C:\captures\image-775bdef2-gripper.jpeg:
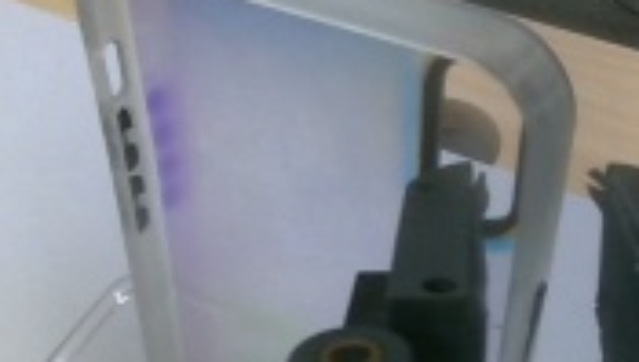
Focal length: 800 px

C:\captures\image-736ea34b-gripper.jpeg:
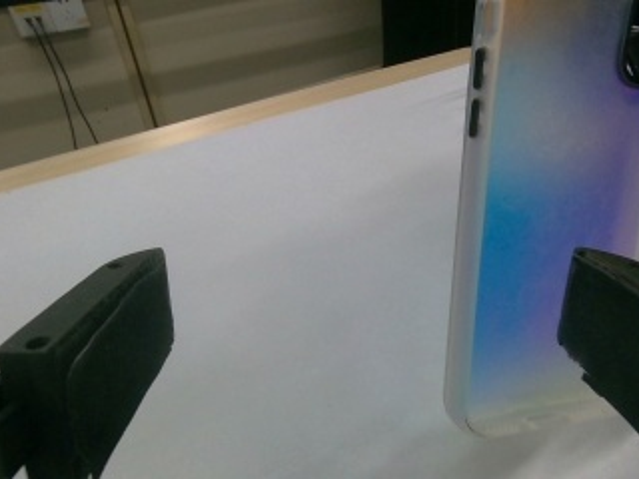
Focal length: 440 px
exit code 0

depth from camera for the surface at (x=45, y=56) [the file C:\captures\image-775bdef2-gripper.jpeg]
That's 335 millimetres.

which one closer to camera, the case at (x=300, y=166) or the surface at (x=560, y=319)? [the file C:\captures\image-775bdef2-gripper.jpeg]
Going with the case at (x=300, y=166).

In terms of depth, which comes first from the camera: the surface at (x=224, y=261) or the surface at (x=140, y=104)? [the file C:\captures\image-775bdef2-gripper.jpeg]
The surface at (x=140, y=104) is nearer.

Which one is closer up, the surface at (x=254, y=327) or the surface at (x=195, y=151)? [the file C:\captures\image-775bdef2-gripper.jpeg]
the surface at (x=195, y=151)

